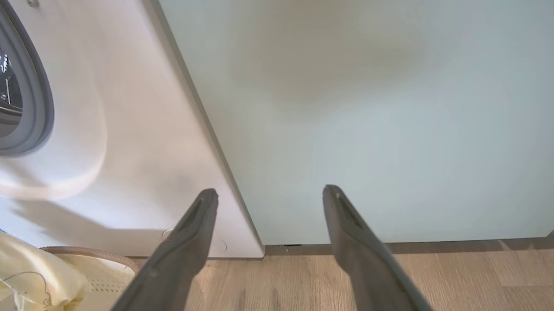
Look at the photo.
- Give me the direct distance from the surface at (484, 136) to the surface at (230, 85). Answer in centimeters.
- Roughly 24.0 centimeters in a straight line.
- So how far away from us is the pale green cabinet at (383, 104) in this picture in centimeters? If something is missing from the image, reply "None".
- I'd estimate 22.5 centimeters.
